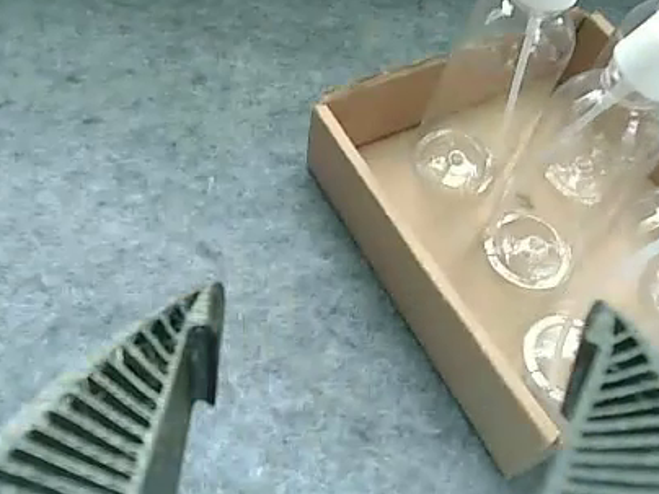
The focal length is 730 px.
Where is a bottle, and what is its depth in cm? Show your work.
Pixel: (514, 52)
Endpoints: (474, 10), (569, 56)
Size in the image = √((569 − 474)² + (56 − 10)²) = 106 px
True size ≈ 3.8 cm
Depth = focal length × true size / size in the image = 730 × 3.8 / 106 = 26.2 cm
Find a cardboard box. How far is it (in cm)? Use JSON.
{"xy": [364, 121], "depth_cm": 32.9}
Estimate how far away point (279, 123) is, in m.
0.35
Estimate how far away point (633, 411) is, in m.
0.09
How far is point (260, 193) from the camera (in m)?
0.32
